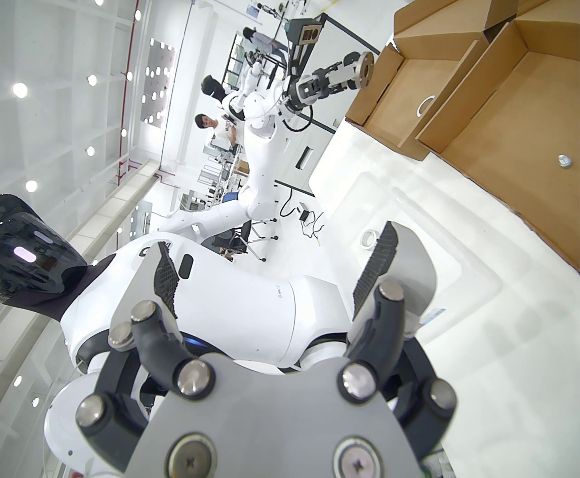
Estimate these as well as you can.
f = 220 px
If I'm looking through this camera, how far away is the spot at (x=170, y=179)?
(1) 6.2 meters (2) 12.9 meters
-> (1) 6.2 meters
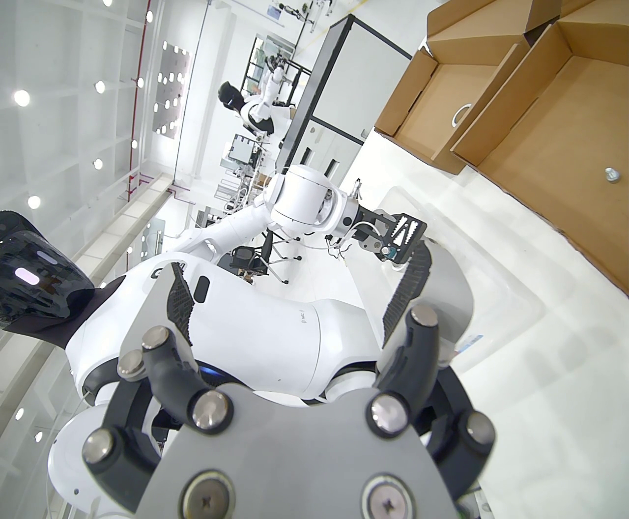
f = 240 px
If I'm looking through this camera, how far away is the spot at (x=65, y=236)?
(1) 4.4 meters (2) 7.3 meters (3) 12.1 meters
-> (1) 4.4 meters
